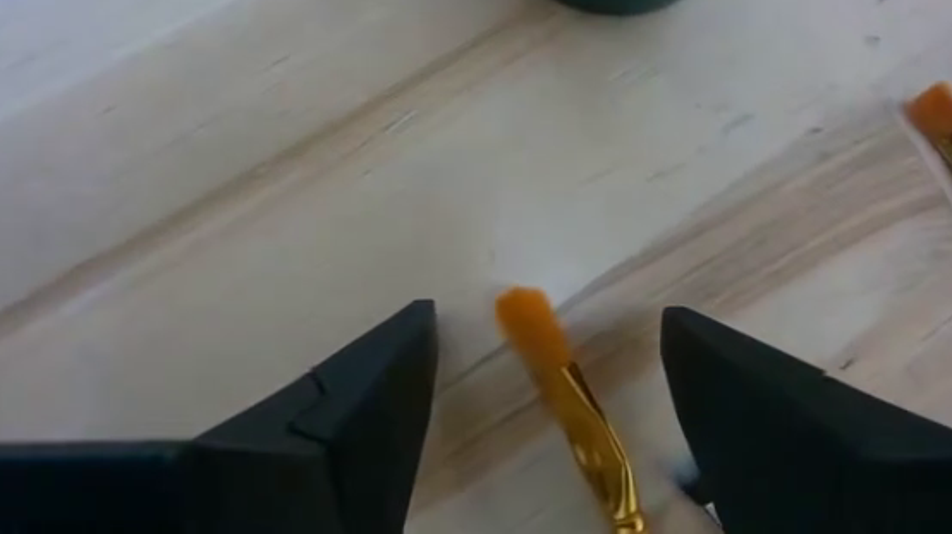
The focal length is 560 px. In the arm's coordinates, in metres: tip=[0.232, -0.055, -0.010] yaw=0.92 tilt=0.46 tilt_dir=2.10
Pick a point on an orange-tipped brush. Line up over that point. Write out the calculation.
Orange-tipped brush: pixel (526, 316)
Where the gripper would land: (551, 326)
Offset right in the picture: about -0.007 m
Offset up in the picture: about 0.002 m
Picture right, in the arm's axes = (cos(yaw), sin(yaw)) = (cos(0.92), sin(0.92)) = (0.606, 0.796)
Picture up, in the arm's axes = (-sin(yaw), cos(yaw)) = (-0.796, 0.606)
Move = offset right * picture right + offset up * picture up = -0.007 * (0.606, 0.796) + 0.002 * (-0.796, 0.606) = (-0.006, -0.004) m
Goal = tip + move = (0.232, -0.055) + (-0.006, -0.004) = (0.226, -0.059) m
Length of the move = sqrt((-0.006)^2 + (-0.004)^2) = 0.007 m
Lined up already (within 0.02 m)? 0.007 < 0.02, so yes
